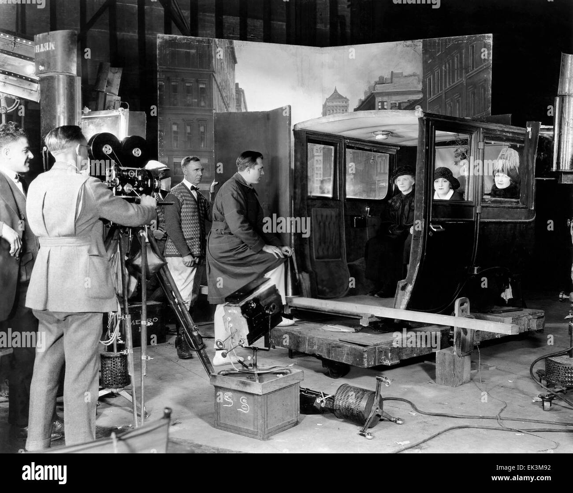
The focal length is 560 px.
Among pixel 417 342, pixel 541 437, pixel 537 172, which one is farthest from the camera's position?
pixel 537 172

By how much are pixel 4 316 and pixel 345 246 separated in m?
3.59

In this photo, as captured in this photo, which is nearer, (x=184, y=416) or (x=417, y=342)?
(x=184, y=416)

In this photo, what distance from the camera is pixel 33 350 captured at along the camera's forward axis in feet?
12.4

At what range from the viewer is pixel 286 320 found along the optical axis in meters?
5.52

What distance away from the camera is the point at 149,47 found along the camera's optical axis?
28.9 ft

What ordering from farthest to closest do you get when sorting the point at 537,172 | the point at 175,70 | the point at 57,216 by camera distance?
the point at 175,70 → the point at 537,172 → the point at 57,216

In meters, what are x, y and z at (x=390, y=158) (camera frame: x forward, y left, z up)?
(6.55, -1.21, 1.02)

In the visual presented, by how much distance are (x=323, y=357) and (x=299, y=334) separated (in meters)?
0.28

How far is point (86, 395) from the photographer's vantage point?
310 centimetres

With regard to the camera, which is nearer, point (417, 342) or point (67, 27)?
point (417, 342)

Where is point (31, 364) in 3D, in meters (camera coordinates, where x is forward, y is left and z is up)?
(3.79, 1.71, -0.79)

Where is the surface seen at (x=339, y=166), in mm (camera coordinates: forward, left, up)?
(6023, -567, 851)

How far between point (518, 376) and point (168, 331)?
13.7 feet

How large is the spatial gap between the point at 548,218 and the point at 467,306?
19.6 feet

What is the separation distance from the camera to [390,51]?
8.20 meters

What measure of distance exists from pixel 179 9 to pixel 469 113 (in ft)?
15.7

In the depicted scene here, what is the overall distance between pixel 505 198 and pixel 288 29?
566cm

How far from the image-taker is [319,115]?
27.5 ft

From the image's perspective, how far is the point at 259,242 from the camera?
5.27 metres

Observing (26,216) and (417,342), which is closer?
(26,216)

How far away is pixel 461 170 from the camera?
529 cm

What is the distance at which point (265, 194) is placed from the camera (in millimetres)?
6051
